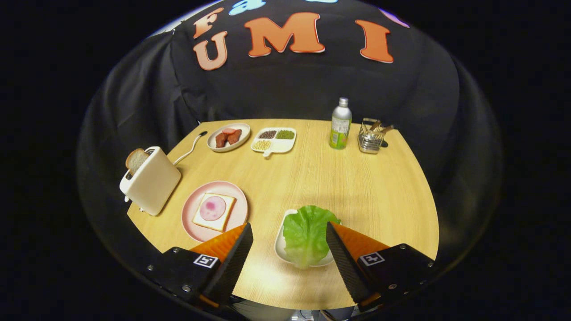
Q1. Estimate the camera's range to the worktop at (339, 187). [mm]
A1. The depth is 377 millimeters.

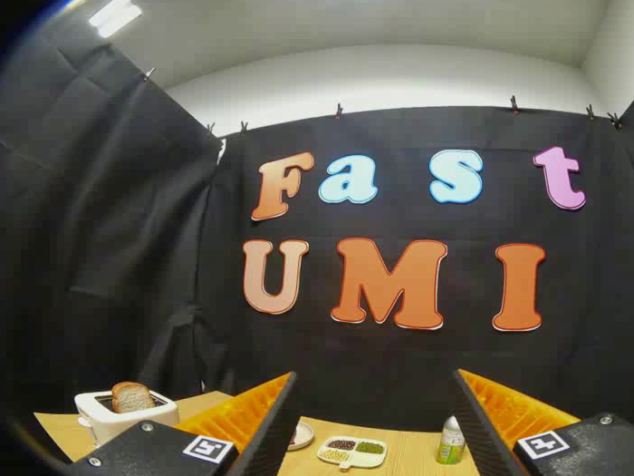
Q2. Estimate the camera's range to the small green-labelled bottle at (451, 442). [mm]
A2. The depth is 456 millimeters.

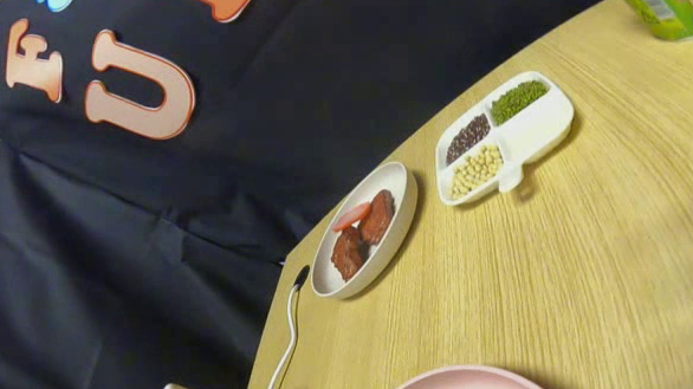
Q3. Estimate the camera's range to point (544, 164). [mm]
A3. The depth is 288 millimeters.

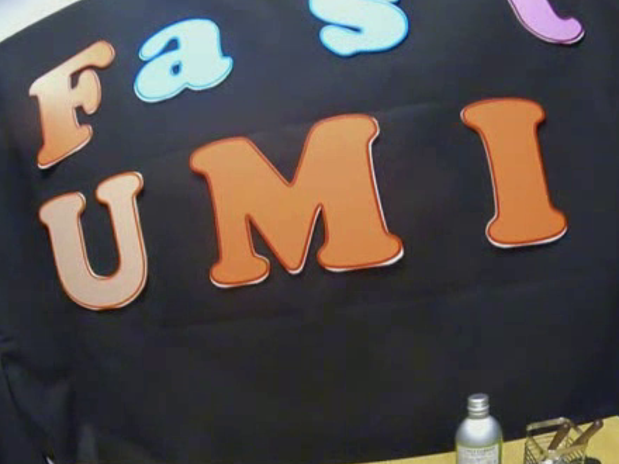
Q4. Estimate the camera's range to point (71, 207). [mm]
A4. The depth is 1021 millimeters.

